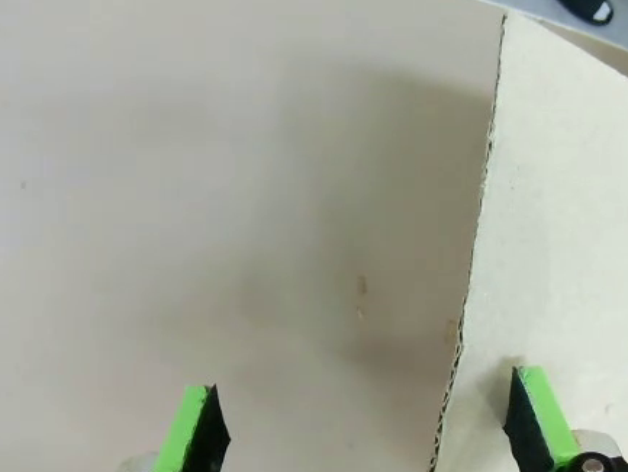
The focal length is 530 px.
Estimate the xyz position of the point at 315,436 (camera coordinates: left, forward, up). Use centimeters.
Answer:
(-0.1, 27.9, -11.2)

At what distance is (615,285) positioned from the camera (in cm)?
16.2

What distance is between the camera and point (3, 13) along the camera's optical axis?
0.25 m

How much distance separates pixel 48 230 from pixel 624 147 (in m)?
0.27

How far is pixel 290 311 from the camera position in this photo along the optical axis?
0.899 feet

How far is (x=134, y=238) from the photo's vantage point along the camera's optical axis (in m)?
0.27

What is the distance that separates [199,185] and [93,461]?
0.17 metres

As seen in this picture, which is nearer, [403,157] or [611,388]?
[611,388]

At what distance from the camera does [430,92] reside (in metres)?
0.27

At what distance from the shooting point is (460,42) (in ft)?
0.90

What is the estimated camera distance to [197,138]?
265 millimetres

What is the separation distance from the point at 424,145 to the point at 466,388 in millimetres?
162

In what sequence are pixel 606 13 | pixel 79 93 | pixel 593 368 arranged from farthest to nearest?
pixel 606 13 > pixel 79 93 > pixel 593 368

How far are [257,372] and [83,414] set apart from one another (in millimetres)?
104

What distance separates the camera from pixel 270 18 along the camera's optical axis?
0.26 meters

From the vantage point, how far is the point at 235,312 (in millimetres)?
271

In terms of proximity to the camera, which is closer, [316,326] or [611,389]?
[611,389]

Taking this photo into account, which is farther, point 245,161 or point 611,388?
point 245,161

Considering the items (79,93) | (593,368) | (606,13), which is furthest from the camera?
(606,13)

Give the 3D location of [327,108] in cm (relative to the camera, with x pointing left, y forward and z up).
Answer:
(-0.7, 27.0, 6.7)

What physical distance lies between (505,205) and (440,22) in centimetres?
17.2

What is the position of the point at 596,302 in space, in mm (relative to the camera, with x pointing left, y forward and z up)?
(-95, 159, -23)

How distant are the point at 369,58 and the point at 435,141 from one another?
0.06m
